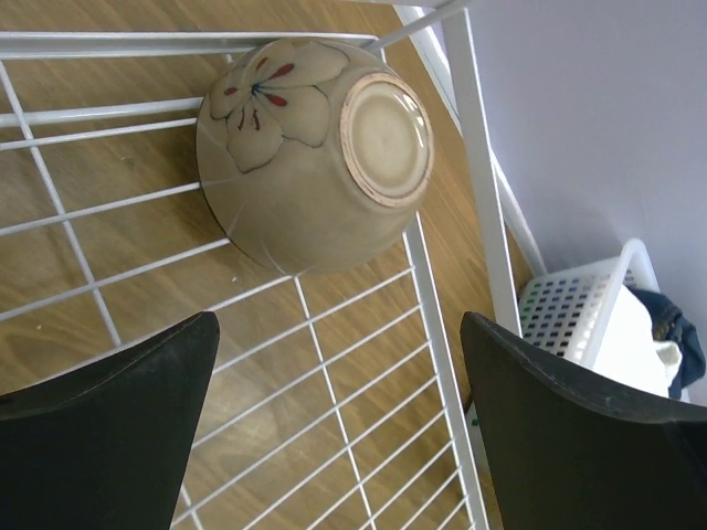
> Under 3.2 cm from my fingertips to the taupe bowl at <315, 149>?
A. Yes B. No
B. No
